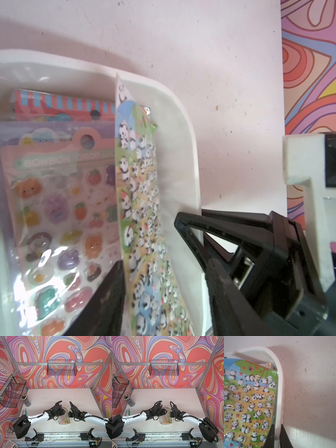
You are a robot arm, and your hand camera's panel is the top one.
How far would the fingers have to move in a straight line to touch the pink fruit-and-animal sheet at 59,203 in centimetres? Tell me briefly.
approx 7.7 cm

